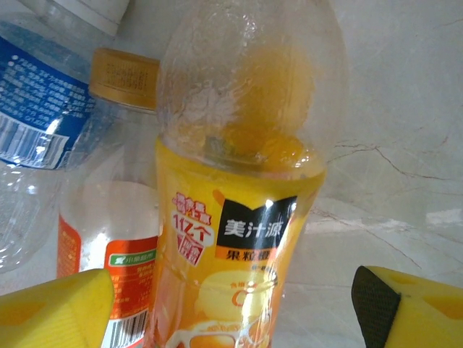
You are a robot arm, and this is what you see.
From the camera's view, to reach the yellow-orange juice bottle at (239, 239), which way must the orange-and-white labelled bottle at (116, 254) travel horizontally? right
Quick one: down or up in the image to get the gripper clear of the yellow-orange juice bottle at (239, 239)? down
